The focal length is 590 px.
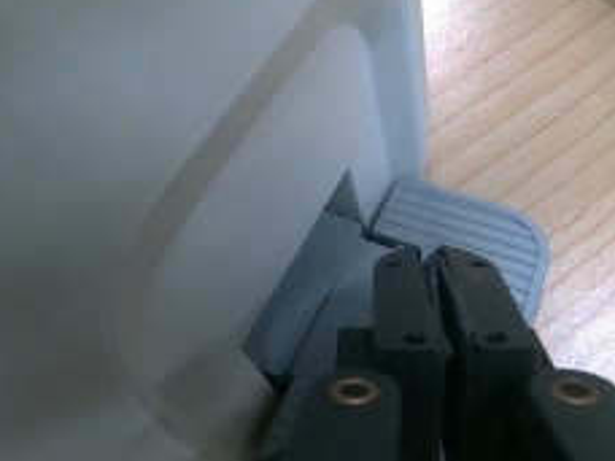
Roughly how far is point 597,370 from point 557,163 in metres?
0.06

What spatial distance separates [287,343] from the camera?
0.10m

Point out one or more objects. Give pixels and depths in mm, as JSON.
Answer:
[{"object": "grey pedal", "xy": [465, 230], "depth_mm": 113}]

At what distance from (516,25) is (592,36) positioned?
0.02 metres

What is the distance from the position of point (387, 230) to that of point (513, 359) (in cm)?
4.9

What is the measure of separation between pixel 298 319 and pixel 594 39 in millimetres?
127

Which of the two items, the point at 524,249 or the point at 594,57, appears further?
the point at 594,57

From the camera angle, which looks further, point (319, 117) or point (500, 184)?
point (500, 184)

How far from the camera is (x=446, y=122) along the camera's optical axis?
0.16 metres

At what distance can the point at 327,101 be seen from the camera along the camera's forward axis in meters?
0.10

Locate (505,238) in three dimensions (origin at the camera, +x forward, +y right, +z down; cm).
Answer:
(11.8, 4.1, 0.2)

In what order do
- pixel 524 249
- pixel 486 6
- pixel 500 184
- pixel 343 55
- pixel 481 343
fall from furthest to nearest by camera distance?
pixel 486 6
pixel 500 184
pixel 524 249
pixel 343 55
pixel 481 343

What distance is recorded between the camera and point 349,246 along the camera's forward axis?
109 millimetres

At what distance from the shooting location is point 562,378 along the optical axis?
0.222 feet

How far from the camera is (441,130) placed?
0.516 feet

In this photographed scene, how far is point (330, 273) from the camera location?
4.14 inches

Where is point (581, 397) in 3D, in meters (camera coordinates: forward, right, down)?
(0.065, 0.032, 0.020)

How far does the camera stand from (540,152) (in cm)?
14.6
